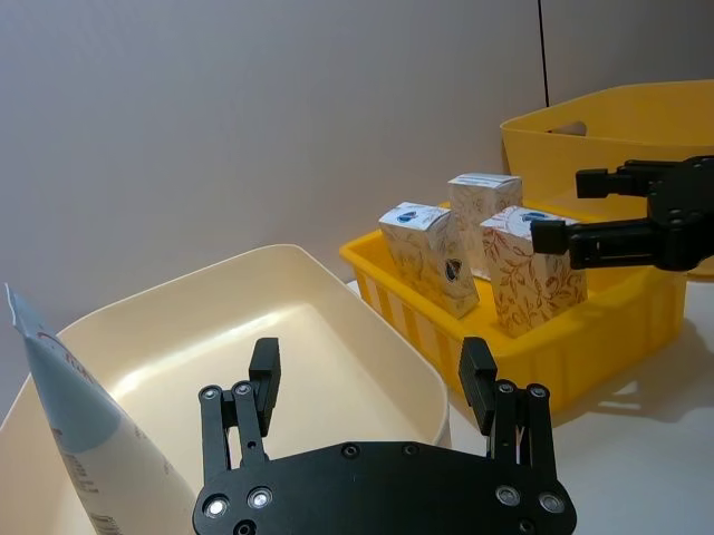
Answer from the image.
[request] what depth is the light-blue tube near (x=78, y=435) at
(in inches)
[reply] 7.2 in
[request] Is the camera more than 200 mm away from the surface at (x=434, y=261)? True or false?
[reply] true
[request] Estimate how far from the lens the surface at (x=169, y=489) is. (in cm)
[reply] 22.6 cm
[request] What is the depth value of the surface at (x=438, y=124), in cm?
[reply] 51.8 cm
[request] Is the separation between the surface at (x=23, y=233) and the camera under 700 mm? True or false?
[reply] true
